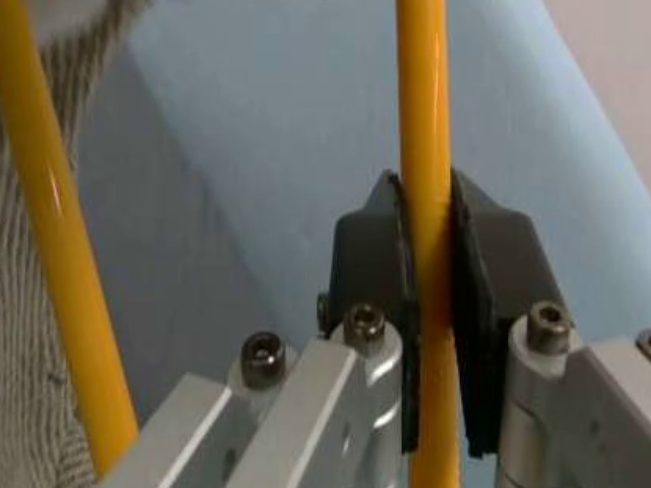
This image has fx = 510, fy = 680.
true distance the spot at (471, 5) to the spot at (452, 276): 41 cm.
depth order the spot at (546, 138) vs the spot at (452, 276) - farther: The spot at (546, 138).
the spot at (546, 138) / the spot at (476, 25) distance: 11 cm.
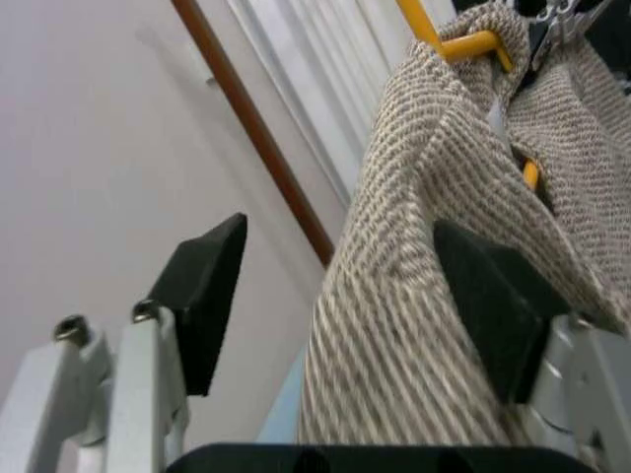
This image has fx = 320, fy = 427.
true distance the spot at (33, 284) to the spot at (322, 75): 90 cm.
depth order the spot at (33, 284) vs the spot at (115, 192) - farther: The spot at (115, 192).
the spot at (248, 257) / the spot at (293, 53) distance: 58 cm.
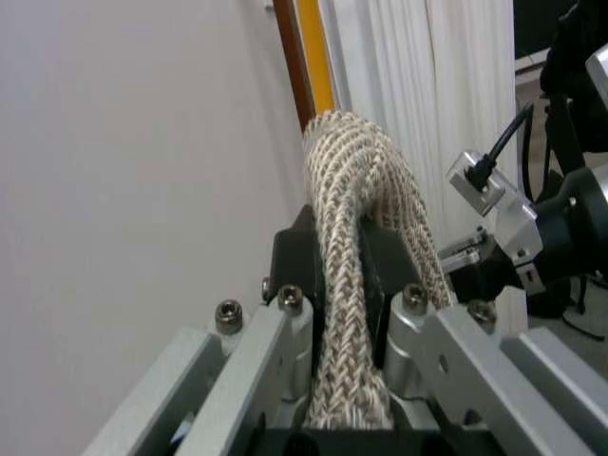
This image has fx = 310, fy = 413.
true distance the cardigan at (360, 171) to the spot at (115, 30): 58 cm.
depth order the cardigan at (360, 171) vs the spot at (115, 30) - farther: The spot at (115, 30).
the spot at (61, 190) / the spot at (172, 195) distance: 18 cm.
